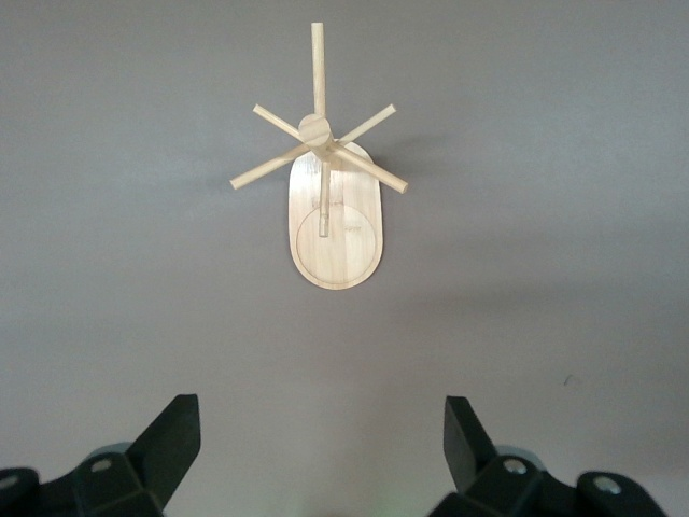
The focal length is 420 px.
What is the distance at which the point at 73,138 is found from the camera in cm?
60.7

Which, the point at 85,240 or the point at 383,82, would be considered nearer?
the point at 383,82

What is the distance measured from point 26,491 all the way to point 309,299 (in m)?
0.55

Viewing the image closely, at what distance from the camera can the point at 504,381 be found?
0.66 m

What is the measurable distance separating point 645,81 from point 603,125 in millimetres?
80

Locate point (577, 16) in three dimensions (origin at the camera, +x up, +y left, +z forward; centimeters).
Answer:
(34.2, -31.9, 57.4)

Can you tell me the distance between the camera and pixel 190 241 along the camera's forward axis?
62.9 centimetres

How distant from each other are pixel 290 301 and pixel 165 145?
29.3 cm

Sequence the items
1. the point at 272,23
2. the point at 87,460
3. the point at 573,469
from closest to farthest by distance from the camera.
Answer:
the point at 87,460 < the point at 272,23 < the point at 573,469

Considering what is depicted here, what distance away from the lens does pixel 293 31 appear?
581 millimetres

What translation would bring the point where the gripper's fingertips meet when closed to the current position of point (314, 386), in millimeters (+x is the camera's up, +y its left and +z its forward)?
(-133, 42, 499)

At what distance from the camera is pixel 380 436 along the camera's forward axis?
67.5 centimetres

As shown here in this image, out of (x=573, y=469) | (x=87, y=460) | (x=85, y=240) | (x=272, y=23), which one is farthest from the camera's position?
(x=573, y=469)

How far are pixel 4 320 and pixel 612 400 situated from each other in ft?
3.17

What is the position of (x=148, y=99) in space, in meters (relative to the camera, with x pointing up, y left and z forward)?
(0.236, 0.288, 0.597)

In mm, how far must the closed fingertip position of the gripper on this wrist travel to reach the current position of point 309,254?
466

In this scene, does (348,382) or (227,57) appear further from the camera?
(348,382)

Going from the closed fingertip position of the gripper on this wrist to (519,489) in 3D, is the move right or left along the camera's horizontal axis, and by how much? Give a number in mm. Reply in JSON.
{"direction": "right", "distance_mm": 50}

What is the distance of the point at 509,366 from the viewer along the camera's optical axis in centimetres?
65.1

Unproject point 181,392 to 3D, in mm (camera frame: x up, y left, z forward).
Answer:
(-208, 268, 668)

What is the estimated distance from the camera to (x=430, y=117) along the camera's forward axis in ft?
1.96

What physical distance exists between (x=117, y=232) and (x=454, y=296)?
52.0 cm

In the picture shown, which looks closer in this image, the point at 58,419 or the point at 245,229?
the point at 245,229

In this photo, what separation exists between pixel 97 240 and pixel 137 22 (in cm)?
32.0

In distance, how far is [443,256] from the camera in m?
0.63

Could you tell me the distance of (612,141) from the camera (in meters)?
0.60

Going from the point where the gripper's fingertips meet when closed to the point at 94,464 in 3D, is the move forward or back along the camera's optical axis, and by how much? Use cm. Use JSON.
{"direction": "back", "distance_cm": 6.1}
